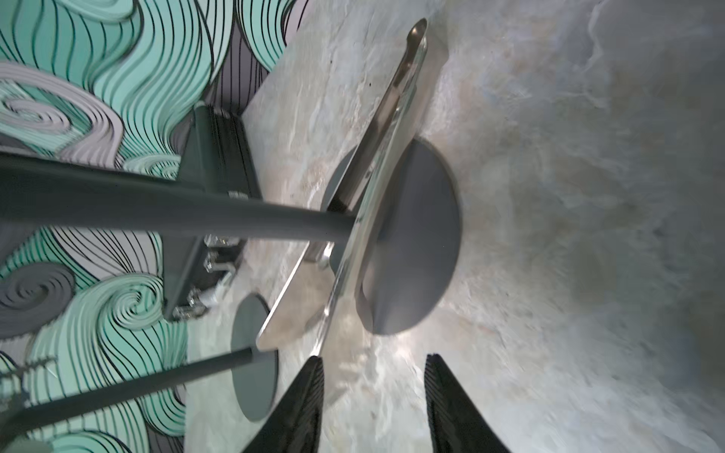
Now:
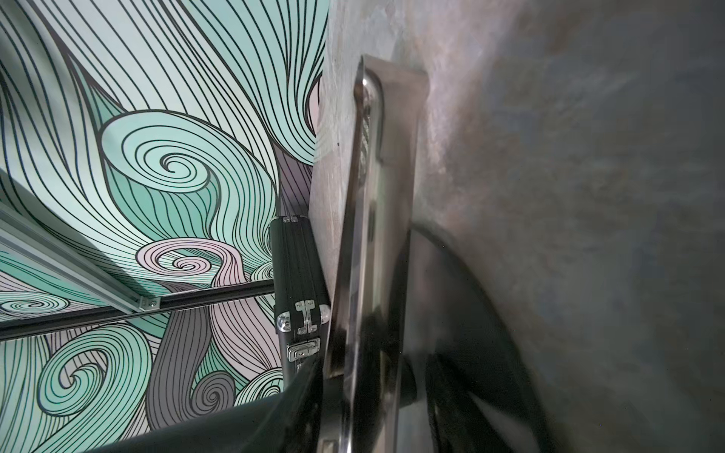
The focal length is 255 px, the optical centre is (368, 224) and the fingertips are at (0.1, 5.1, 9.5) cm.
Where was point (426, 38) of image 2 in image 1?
[454, 29]
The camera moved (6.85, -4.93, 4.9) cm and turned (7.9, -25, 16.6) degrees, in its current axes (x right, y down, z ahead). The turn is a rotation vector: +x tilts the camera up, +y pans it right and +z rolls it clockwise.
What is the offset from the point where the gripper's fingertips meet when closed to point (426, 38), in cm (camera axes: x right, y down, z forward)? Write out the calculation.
In image 1: (454, 29)
Lens distortion: small, but non-square pixels can throw off triangulation
Depth by eye ≈ 10.2 cm
Right of the camera ≈ 2.3 cm
Down from the camera ≈ -6.9 cm
From the fingertips = (right, down, depth) − fingertips = (2.3, -6.9, 10.2) − (0.1, 5.1, 9.5) = (2.2, -12.0, 0.7) cm
Would closing now pinch that exact spot? no
